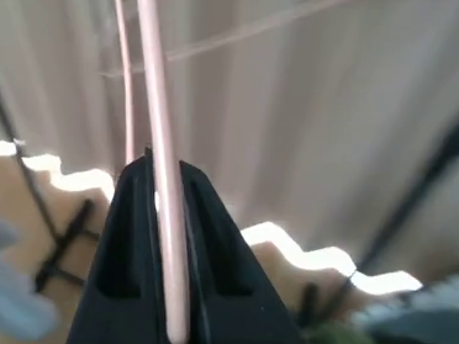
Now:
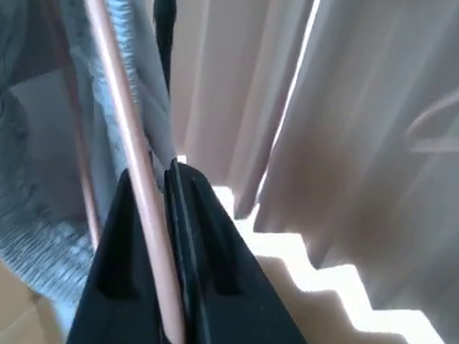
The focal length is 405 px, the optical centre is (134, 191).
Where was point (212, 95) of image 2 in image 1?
[50, 83]
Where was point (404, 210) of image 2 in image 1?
[224, 136]
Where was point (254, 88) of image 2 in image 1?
[78, 67]
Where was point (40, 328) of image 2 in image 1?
out of view
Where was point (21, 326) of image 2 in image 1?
out of view
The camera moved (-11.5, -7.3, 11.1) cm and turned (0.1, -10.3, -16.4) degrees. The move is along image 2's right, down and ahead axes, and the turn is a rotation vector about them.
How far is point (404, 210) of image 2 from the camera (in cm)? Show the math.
Match in image 1: (224, 136)
Lens distortion: small
Corrected for the turn = (224, 136) rotated by (-0.1, 10.3, 16.4) degrees = (316, 173)
Parallax in x = 316 − 404 = -88 px
Pixels from centre = 316 − 134 = 182 px
Depth = (focal length × move right − pixels from centre × move ahead) ÷ parallax = (405 × (-11.5) − 182 × 11.1) ÷ (-88) = (-4657.5 − 2020.2) ÷ (-88) = -6677.7 ÷ (-88) = 75.9 cm
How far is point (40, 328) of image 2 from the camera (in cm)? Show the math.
Match in image 1: out of view, so can't triangulate
Estimated depth ≈ 105.4 cm
